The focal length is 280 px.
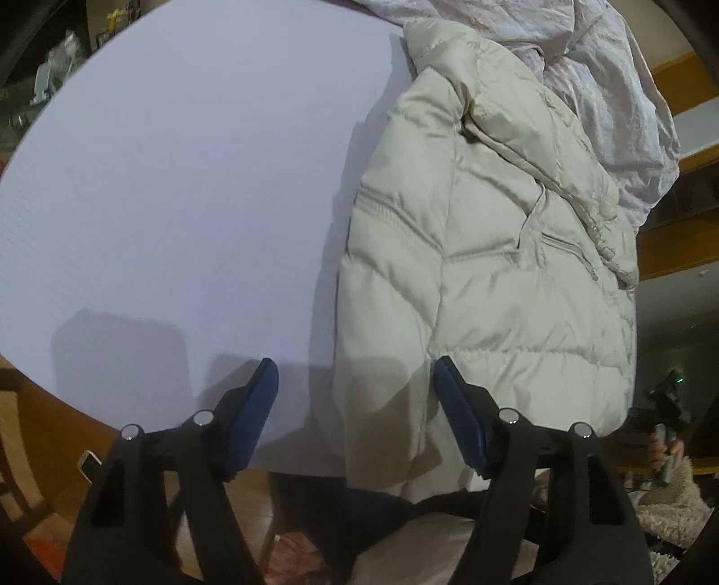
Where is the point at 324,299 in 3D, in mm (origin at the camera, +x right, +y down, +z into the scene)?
(-18, 4, 143)

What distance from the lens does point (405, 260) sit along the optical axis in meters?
0.112

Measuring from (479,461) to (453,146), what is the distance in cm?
16.2

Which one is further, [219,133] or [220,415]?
[219,133]

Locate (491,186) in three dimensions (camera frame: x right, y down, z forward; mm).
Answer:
(82, -66, 148)

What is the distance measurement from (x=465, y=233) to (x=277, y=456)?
0.475 ft

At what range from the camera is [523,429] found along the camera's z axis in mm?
64

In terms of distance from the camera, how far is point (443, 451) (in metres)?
0.103

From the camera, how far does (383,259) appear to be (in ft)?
0.361

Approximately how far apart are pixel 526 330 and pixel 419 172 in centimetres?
10.1

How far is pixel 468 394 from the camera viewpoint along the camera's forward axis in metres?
0.084

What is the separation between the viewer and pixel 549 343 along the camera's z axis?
0.435 feet

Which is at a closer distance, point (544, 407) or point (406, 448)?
point (406, 448)

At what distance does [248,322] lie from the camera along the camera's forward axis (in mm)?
125

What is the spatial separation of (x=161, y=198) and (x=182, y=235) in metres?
0.027

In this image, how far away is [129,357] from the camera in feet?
0.315

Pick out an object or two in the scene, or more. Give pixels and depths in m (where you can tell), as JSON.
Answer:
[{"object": "white counter", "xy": [179, 180], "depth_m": 0.118}, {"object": "wooden chair", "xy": [18, 450]}, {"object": "crumpled sheet", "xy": [606, 81]}, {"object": "puffy jacket", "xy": [485, 252], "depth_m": 0.130}]

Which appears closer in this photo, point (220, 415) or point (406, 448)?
point (220, 415)
